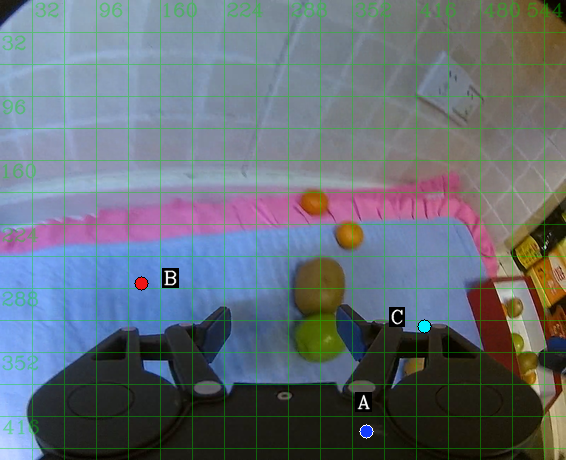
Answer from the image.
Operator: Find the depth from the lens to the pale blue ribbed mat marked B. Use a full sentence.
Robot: The z-distance from the camera to the pale blue ribbed mat marked B is 231 mm.
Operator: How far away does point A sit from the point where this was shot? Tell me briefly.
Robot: The camera depth at point A is 45 mm.
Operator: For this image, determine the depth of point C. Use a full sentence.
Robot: As far as I can tell, point C is 328 mm from the camera.
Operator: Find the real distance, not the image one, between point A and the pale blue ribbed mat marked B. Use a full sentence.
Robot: The straight-line distance between point A and the pale blue ribbed mat marked B is 243 mm.
